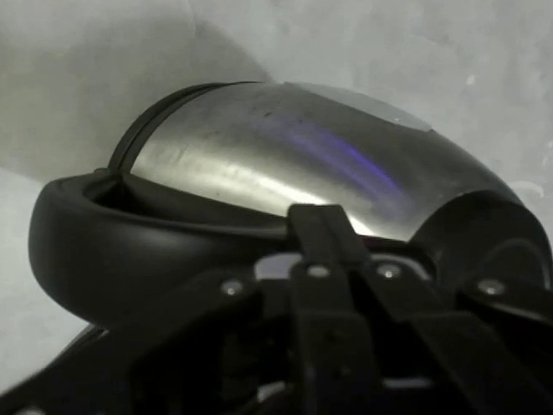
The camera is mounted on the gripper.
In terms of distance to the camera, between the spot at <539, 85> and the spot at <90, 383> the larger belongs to the spot at <539, 85>.
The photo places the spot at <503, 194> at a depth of 0.226 m.
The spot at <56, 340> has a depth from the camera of 0.374 m.
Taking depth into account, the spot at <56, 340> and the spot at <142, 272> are 0.236 m apart.
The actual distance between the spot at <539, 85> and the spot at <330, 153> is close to 0.355 m.
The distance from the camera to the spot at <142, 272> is 0.170 m.
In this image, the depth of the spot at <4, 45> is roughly 0.327 m.
